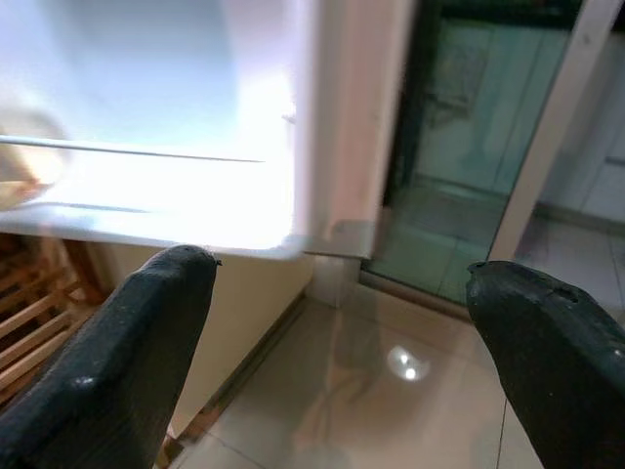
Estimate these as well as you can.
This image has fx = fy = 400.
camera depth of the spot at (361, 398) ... 88.5 cm
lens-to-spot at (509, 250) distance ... 89.0 cm
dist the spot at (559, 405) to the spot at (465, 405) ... 93.6 cm
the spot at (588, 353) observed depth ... 6.3 cm
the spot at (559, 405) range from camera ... 7.1 cm
